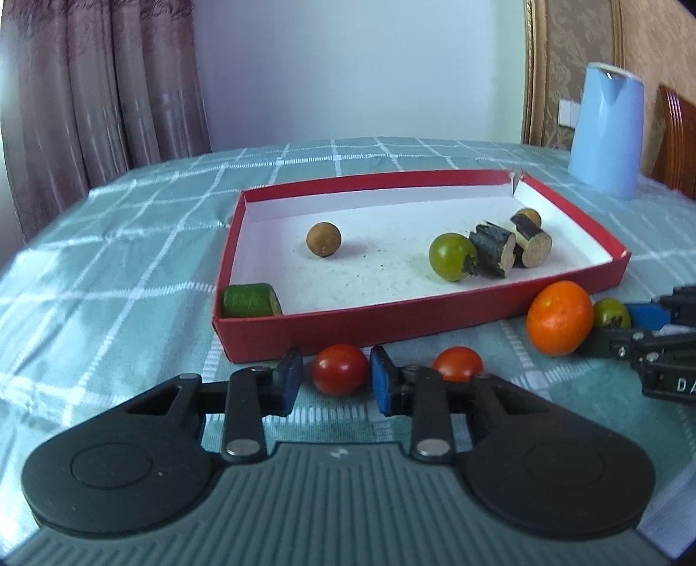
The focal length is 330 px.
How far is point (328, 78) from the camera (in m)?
1.006
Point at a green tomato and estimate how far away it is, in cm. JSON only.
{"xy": [611, 314], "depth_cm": 14.3}
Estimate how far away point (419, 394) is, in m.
0.085
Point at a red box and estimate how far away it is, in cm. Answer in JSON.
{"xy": [435, 316], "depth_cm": 17.3}
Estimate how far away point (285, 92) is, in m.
1.058
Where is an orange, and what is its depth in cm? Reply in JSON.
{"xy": [560, 317], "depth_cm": 14.1}
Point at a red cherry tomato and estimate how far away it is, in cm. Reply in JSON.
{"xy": [340, 369], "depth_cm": 13.9}
